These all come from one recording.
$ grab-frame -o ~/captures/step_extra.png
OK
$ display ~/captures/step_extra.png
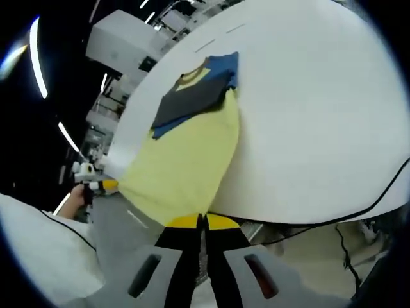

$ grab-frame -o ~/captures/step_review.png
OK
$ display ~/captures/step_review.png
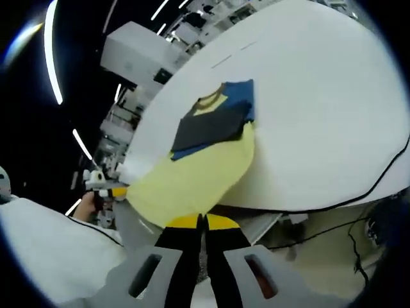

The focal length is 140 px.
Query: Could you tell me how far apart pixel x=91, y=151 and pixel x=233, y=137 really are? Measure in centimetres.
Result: roughly 647.9 centimeters
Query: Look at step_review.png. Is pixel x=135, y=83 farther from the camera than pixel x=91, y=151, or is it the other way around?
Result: pixel x=91, y=151
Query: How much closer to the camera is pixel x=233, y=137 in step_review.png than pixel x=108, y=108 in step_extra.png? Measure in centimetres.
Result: 429.0 centimeters
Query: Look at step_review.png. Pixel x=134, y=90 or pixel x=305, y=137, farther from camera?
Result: pixel x=134, y=90
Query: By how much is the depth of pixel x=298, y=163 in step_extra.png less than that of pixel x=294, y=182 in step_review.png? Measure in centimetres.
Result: 3.4 centimeters
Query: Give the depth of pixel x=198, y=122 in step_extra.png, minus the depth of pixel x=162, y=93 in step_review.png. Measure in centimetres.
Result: -102.6 centimeters
